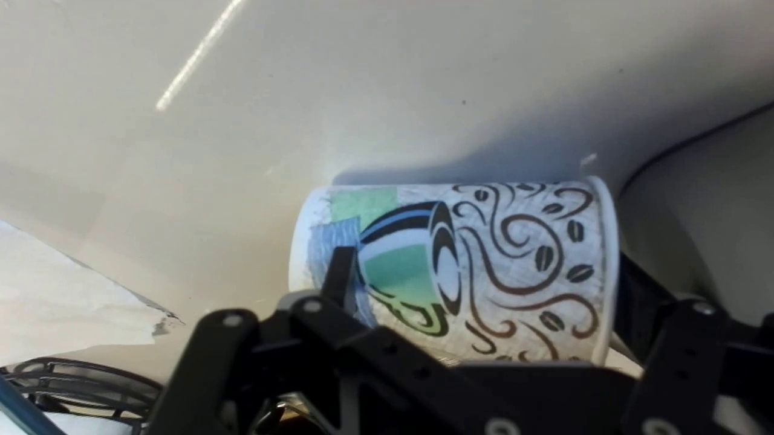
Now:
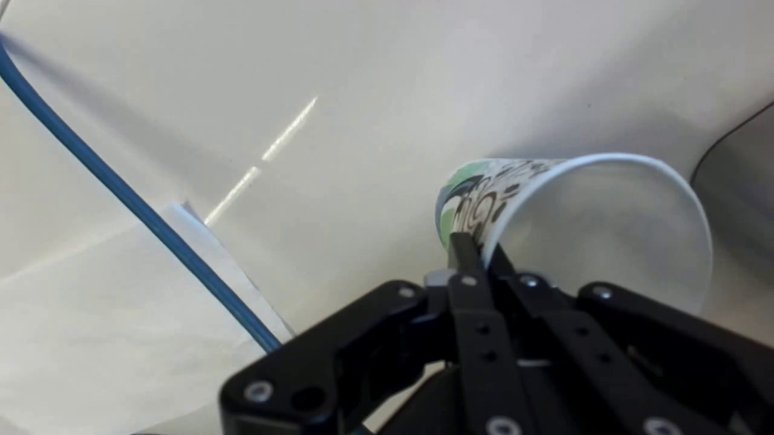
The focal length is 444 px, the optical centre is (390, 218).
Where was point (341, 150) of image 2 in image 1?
[108, 138]
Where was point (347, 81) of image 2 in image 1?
[65, 48]
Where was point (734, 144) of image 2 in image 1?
[673, 169]
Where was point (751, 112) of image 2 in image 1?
[718, 116]
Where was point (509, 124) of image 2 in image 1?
[340, 116]
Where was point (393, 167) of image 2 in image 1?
[190, 159]
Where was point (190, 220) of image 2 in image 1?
out of view
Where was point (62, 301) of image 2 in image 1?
out of view
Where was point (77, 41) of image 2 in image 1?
out of view
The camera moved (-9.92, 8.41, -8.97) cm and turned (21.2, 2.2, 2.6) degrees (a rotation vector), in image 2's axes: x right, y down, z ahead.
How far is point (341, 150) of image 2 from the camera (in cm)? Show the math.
Match in image 1: (108, 138)
Lens distortion: small
Corrected for the turn = (108, 138) rotated by (-21.2, -2.2, -2.6) degrees = (81, 318)
Parallax in x = 81 - 341 = -260 px
Pixels from centre = 81 - 390 = -309 px
Depth = (focal length * move right - pixels from centre * move ahead) / parallax = (444 * (-9.92) - (-309) * (-8.97)) / (-260) = (-4404.48 - 2771.73) / (-260) = -7176.21 / (-260) = 27.6 cm
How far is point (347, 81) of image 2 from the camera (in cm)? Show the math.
Match in image 1: (65, 48)
Lens distortion: small
Corrected for the turn = (65, 48) rotated by (-21.2, -2.2, -2.6) degrees = (56, 232)
Parallax in x = 56 - 347 = -291 px
Pixels from centre = 56 - 390 = -334 px
Depth = (focal length * move right - pixels from centre * move ahead) / parallax = (444 * (-9.92) - (-334) * (-8.97)) / (-291) = (-4404.48 - 2995.98) / (-291) = -7400.46 / (-291) = 25.4 cm
